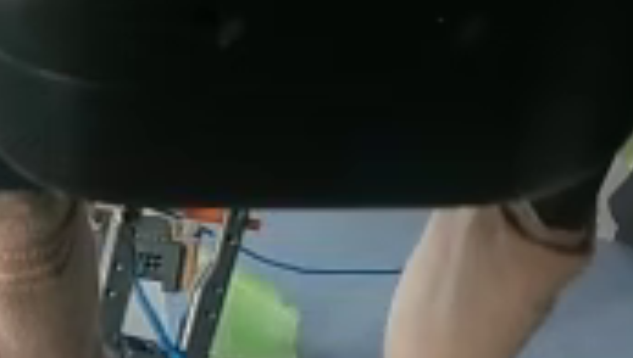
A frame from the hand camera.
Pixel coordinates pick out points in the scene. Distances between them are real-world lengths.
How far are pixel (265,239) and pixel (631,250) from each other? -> Best guess: 48.5 centimetres.
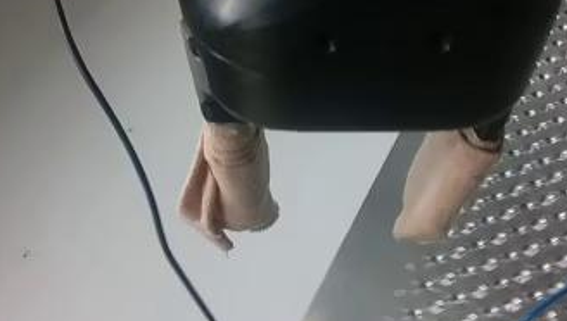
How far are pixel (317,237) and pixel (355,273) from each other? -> Best guess: 4.2 centimetres.
